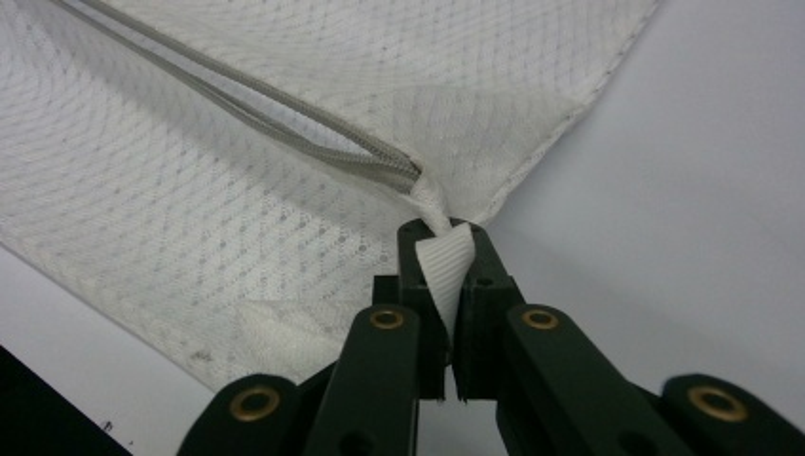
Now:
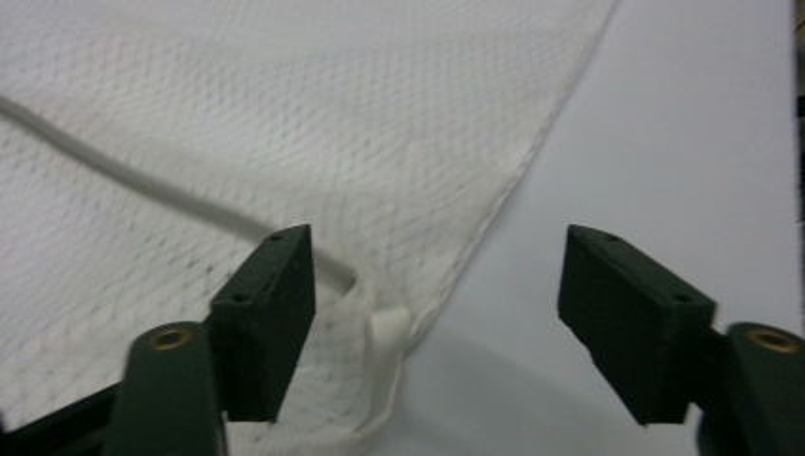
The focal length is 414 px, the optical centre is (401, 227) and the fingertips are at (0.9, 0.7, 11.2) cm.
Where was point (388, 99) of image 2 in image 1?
[441, 11]
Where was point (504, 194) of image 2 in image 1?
[568, 121]
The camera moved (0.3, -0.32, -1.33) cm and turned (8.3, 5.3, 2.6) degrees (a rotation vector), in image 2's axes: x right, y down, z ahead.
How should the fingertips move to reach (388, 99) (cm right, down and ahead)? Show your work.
Match in image 1: (441, 11)
Lens distortion: small
Corrected for the turn = (441, 11) rotated by (-8.3, -5.3, -2.6) degrees = (393, 82)
Shift in y = 82 − 99 = -17 px
Pixels from centre = 82 − 227 = -145 px
Depth = (focal length × move down − pixels from centre × move ahead) ÷ shift = (414 × (-0.32) − (-145) × (-1.33)) ÷ (-17) = (-132.48 − 192.85) ÷ (-17) = -325.33 ÷ (-17) = 19.1 cm
Right of the camera = (x − centre x) × depth ÷ focal length = (388 − 401) × 19.1 ÷ 414 = -0.6 cm
Down from the camera = (y − centre y) × depth ÷ focal length = (99 − 227) × 19.1 ÷ 414 = -5.9 cm
From the fingertips = (right, down, depth) − fingertips = (-0.6, -5.9, 19.1) − (0.9, 0.7, 11.2) = (-1.5, -6.6, 7.9) cm
Is that point where the fingertips would close? no
